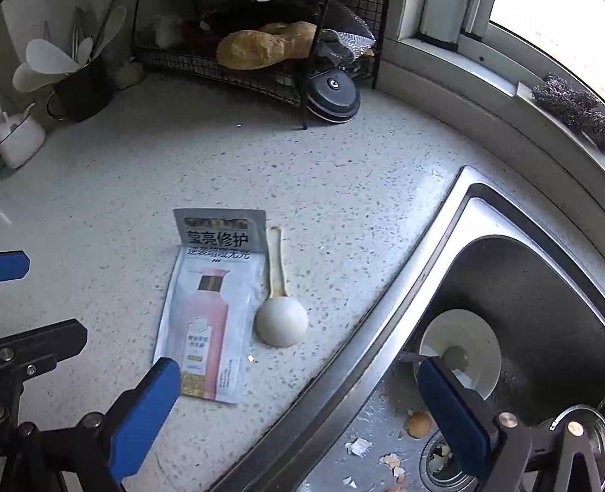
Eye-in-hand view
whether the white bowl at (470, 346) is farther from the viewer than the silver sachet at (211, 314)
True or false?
True

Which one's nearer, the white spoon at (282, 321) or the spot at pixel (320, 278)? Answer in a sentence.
Comparing the white spoon at (282, 321) with the spot at pixel (320, 278), the nearer to the camera is the white spoon at (282, 321).

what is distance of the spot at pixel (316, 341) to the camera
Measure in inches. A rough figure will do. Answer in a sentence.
Along the camera's viewing axis, the spot at pixel (316, 341) is 7 in out.

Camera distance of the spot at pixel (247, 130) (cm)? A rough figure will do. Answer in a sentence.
From the lens, the spot at pixel (247, 130) is about 29 cm away.

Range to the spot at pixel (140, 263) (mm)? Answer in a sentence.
The camera sees the spot at pixel (140, 263) at a depth of 195 mm.

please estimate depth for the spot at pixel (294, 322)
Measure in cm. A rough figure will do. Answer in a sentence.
Measured from the camera, the spot at pixel (294, 322) is 17 cm away.

